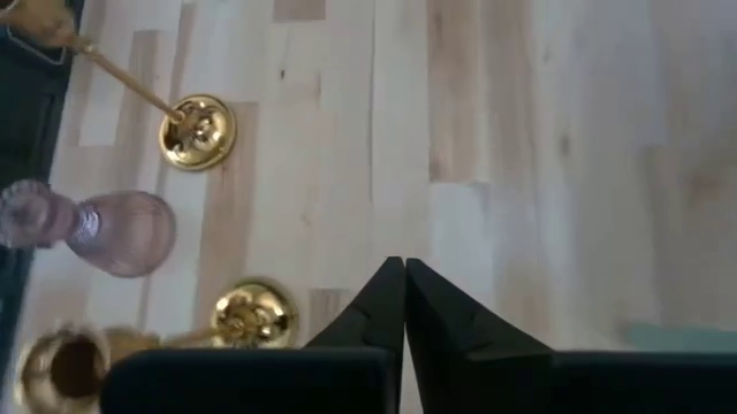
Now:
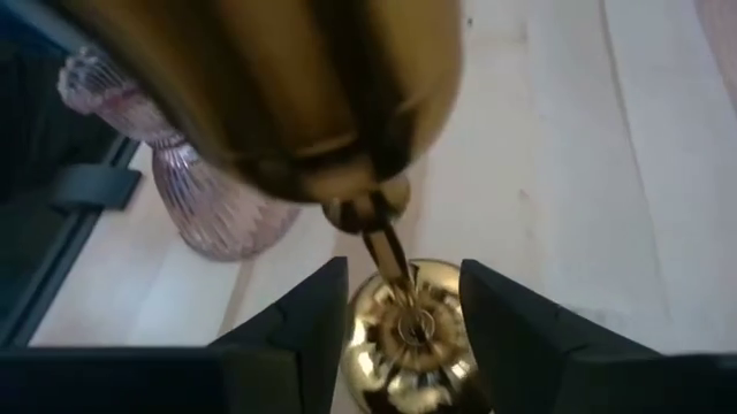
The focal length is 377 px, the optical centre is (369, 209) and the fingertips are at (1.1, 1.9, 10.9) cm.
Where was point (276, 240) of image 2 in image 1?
[165, 258]
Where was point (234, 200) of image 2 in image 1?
[130, 231]
